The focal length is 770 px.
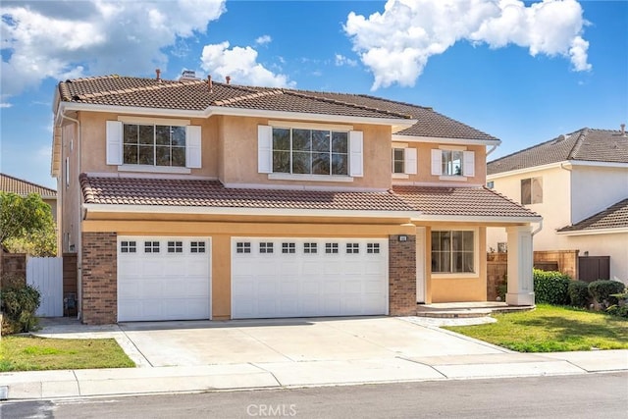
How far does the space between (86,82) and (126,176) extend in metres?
4.54

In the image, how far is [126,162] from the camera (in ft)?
67.6

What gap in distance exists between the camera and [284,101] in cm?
2203

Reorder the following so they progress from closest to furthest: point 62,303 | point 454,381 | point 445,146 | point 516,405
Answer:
point 516,405 < point 454,381 < point 62,303 < point 445,146

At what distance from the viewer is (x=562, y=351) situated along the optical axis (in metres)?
16.0

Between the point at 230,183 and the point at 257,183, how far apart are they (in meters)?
0.79

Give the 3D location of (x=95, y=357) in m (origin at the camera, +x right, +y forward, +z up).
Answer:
(-3.89, 13.66, -2.64)

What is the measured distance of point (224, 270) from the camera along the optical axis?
782 inches

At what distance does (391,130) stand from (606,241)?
33.3 feet

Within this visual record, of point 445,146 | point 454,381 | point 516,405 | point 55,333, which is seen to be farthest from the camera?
point 445,146

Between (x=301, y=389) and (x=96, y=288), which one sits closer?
(x=301, y=389)

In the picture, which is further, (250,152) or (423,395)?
(250,152)

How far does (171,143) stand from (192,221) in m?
2.83

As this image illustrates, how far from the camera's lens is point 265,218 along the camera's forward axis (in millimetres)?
20188

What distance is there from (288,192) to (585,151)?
574 inches

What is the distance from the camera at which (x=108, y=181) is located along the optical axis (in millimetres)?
19969

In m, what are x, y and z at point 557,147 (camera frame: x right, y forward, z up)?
(10.27, 32.31, 2.60)

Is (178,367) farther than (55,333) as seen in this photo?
No

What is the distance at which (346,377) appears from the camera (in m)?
12.8

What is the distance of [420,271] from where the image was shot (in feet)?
78.5

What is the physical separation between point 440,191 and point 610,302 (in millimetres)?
6323

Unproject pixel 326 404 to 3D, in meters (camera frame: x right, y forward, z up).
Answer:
(0.17, 10.57, -2.69)

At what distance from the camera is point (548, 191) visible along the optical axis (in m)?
30.6
